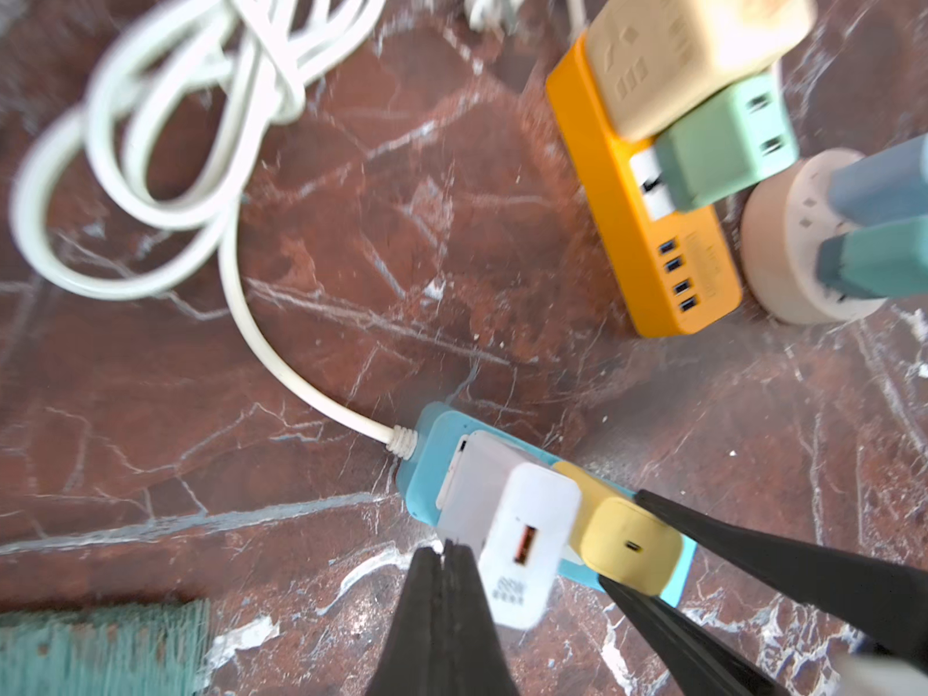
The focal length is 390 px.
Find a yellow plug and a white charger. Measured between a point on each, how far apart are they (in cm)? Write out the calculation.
Yellow plug: pixel (626, 544), depth ≈ 14.8 cm
White charger: pixel (510, 503), depth ≈ 12.9 cm
Gap across the image ≈ 5.2 cm
Depth gap = 14.8 - 12.9 = 1.9 cm
Straight-line distance = √(gap across the image² + depth gap²) = √(5.2² + 1.9²) = 5.5 cm
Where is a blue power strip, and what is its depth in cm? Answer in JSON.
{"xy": [443, 424], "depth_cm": 17.6}
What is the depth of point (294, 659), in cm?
18.8
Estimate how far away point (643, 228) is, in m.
0.206
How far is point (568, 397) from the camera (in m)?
0.227
